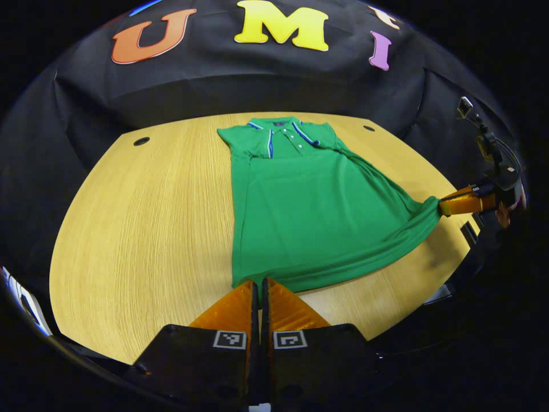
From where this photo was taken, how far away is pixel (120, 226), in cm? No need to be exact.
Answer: 21 centimetres
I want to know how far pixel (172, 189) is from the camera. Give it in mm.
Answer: 272 millimetres
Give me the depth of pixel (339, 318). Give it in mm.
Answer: 157 millimetres
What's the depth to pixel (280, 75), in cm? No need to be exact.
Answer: 47 centimetres
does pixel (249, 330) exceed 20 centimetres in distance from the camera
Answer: No
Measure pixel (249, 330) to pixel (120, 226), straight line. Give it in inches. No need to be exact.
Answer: 10 inches
